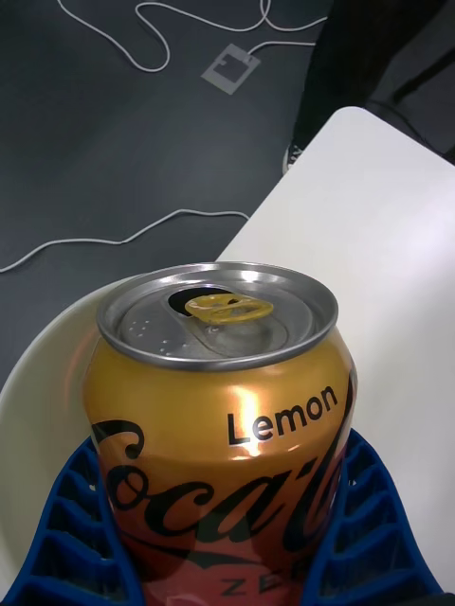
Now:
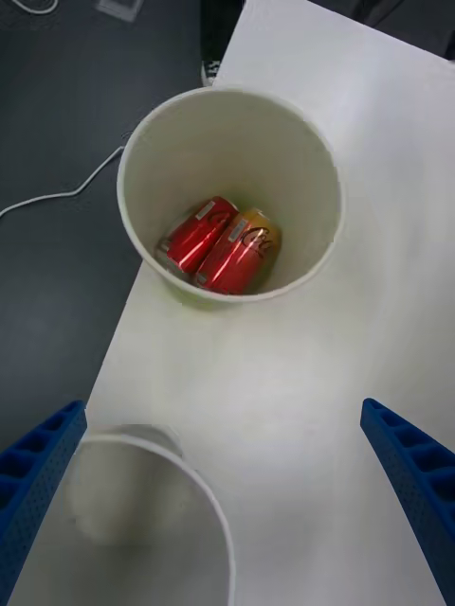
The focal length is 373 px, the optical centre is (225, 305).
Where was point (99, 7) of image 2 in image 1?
[204, 75]
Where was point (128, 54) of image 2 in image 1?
[218, 122]
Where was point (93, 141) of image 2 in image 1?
[157, 195]
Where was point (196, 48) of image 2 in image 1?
[286, 131]
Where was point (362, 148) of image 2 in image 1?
[424, 319]
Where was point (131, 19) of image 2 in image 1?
[232, 92]
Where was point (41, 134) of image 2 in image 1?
[110, 177]
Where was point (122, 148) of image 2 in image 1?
[182, 209]
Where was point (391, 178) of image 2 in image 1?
[453, 368]
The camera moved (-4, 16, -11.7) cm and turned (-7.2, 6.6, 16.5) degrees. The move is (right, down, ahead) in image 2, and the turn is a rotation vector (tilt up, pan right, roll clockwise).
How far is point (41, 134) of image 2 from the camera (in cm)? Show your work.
Same point in image 1: (110, 177)
Lens distortion: small
Without the rotation = (110, 177) rotated by (7.2, -6.6, -16.5) degrees = (12, 164)
Parallax in y = 164 - 134 = 30 px
Pixels from centre = 164 - 305 = -141 px
Depth = (focal length * move down - pixels from centre * move ahead) / parallax = (373 * 16 - (-141) * (-11.7)) / 30 = (5968 - 1649.7) / 30 = 4318.3 / 30 = 143.9 cm
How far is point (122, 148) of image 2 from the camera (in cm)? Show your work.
Same point in image 1: (182, 209)
Lens distortion: small
Without the rotation = (182, 209) rotated by (7.2, -6.6, -16.5) degrees = (101, 179)
Parallax in y = 179 - 148 = 31 px
Pixels from centre = 179 - 305 = -126 px
Depth = (focal length * move down - pixels from centre * move ahead) / parallax = (373 * 16 - (-126) * (-11.7)) / 31 = (5968 - 1474.2) / 31 = 4493.8 / 31 = 145.0 cm
